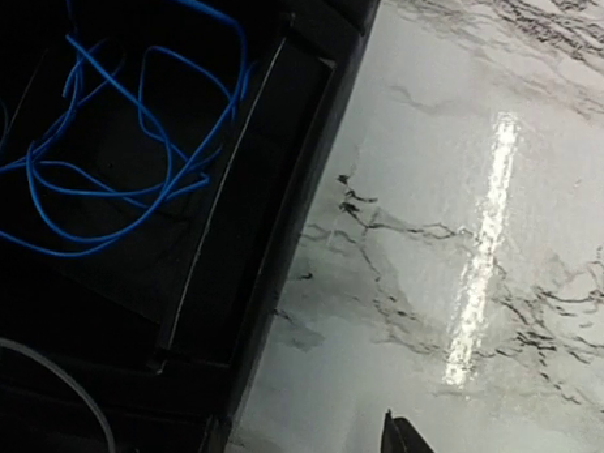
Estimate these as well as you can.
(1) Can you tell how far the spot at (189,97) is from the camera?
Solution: 165 mm.
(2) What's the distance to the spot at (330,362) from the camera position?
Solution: 140 mm.
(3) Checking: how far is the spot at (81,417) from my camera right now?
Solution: 88 mm.
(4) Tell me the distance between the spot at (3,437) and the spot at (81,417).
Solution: 126 mm.
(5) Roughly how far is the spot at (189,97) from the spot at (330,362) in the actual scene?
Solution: 112 mm.
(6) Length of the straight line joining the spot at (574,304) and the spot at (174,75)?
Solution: 173 mm.
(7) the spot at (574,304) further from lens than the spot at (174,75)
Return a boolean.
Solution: False
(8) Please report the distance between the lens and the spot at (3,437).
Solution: 159 mm.
